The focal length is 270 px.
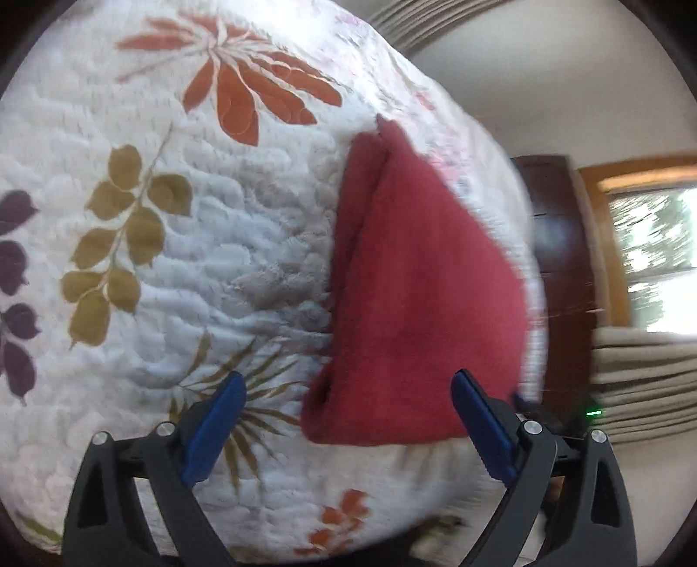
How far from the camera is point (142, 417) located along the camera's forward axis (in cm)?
9.1

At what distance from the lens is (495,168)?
3.145ft

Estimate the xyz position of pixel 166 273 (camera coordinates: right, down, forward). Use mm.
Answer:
(-84, -11, 104)

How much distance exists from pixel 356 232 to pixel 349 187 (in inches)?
1.40

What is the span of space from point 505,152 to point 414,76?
44.88 inches

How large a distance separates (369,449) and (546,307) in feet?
4.135

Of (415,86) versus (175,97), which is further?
(415,86)

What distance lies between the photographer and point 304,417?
158 mm

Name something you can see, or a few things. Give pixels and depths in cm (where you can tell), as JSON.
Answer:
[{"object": "dark wooden cabinet", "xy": [562, 270], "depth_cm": 102.1}, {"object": "window", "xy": [653, 253]}, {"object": "quilted bedspread", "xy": [244, 270], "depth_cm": 13.5}]

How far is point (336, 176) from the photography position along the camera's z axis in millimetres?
178

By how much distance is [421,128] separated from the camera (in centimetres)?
71.9

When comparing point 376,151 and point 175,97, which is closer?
point 175,97

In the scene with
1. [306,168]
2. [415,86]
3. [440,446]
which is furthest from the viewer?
[415,86]

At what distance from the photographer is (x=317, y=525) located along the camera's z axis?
0.162 meters

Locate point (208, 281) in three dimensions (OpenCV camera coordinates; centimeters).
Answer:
(-6.9, -0.8, 12.1)

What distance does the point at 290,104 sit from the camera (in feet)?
0.501

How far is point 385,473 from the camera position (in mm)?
194

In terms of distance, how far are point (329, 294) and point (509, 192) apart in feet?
3.867
